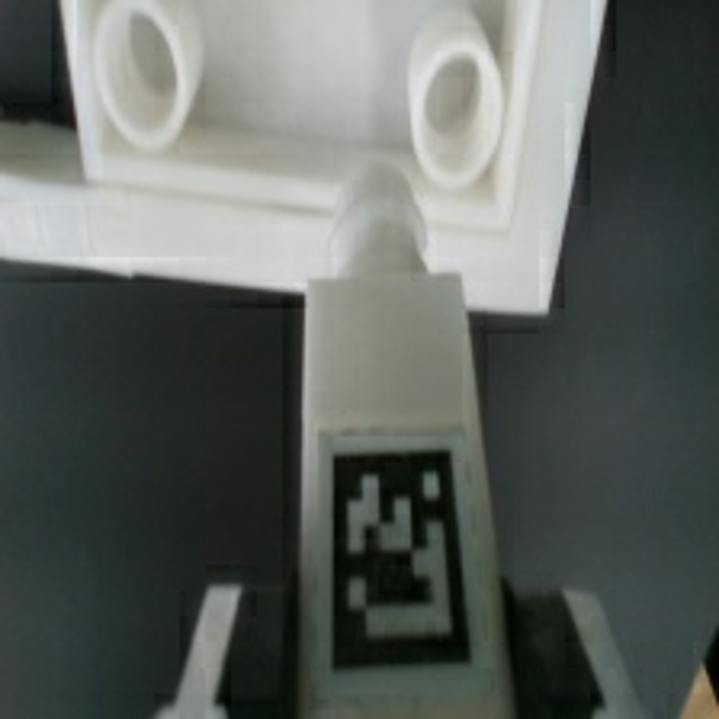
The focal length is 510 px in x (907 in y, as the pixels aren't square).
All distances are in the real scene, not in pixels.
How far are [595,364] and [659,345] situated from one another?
3.1 centimetres

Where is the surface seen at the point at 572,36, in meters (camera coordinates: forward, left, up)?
(0.181, -0.074, 0.063)

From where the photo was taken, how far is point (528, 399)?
10.40 inches

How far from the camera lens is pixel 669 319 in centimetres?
24.9

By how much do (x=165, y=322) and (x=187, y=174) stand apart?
67 millimetres

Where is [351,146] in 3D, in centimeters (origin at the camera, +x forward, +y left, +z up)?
(22.0, 0.6, 5.1)

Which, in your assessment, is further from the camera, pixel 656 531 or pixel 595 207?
pixel 656 531

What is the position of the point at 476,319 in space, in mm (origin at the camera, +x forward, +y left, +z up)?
(249, -55, 10)

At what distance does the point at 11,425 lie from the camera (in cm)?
27.0

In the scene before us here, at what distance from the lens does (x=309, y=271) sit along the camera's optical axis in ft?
0.689

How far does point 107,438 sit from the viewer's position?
0.895 feet

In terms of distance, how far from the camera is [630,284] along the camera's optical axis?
242 mm

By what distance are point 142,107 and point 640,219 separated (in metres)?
0.215

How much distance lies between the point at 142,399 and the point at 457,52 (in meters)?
0.185

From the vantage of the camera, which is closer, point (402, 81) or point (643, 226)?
point (402, 81)

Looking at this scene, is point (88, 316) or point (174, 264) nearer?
point (174, 264)

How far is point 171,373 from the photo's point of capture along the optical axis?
259 mm

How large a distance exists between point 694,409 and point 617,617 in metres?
0.093

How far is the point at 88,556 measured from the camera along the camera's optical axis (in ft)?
0.991

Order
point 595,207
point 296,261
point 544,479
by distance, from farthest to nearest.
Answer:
1. point 544,479
2. point 595,207
3. point 296,261

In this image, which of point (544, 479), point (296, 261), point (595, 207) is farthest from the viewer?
point (544, 479)

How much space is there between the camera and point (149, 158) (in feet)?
0.643
